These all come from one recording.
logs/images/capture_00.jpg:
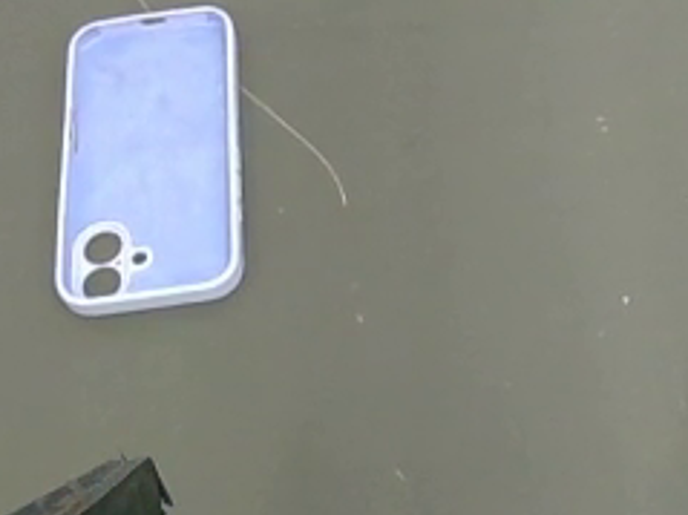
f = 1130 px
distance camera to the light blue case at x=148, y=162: 0.490 m.
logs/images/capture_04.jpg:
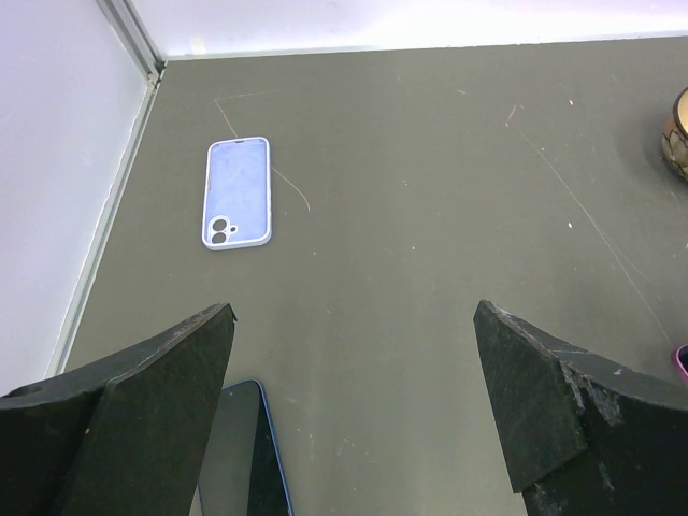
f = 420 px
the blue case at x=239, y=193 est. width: 0.081 m.
